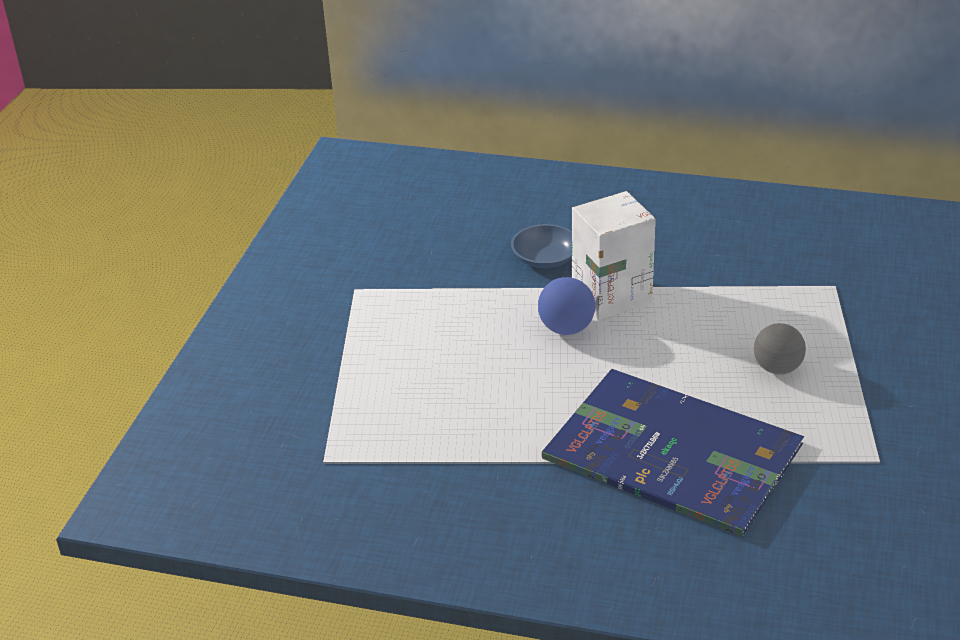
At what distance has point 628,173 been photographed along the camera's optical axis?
1.985 meters

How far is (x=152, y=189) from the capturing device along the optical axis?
12.388 feet

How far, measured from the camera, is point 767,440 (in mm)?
1539

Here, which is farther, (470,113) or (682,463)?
(470,113)

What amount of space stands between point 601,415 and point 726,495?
0.565ft

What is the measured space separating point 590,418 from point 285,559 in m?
0.360

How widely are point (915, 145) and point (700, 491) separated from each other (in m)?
0.728

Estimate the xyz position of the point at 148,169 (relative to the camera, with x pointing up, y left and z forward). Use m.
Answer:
(0.394, 0.868, 3.854)

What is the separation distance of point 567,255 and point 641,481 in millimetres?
415

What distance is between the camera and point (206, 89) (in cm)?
418.7

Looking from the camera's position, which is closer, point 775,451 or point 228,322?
point 775,451

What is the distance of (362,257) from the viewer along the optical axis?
6.080 feet

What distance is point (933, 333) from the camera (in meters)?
1.689

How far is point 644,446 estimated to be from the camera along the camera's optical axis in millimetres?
1539

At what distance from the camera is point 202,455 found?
1.574 meters

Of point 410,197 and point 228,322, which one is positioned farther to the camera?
point 410,197

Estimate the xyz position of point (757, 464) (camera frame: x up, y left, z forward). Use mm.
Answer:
(-148, -285, 1511)
